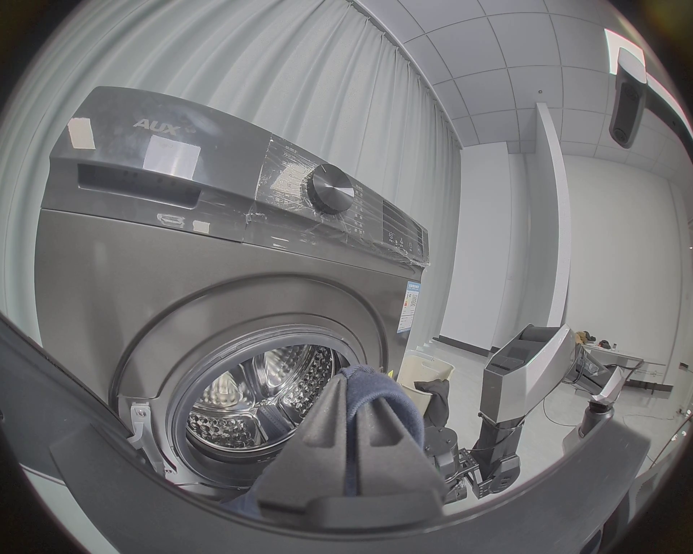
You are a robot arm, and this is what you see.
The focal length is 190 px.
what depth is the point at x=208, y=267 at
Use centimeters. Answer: 14.2 cm
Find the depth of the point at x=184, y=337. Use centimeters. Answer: 14.0 cm
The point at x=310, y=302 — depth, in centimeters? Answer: 23.3 cm
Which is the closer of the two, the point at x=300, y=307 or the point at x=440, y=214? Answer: The point at x=300, y=307
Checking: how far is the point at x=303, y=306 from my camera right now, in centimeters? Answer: 22.7 cm
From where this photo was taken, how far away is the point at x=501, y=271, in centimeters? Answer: 195.1 cm
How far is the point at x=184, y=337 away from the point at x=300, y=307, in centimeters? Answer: 13.1 cm
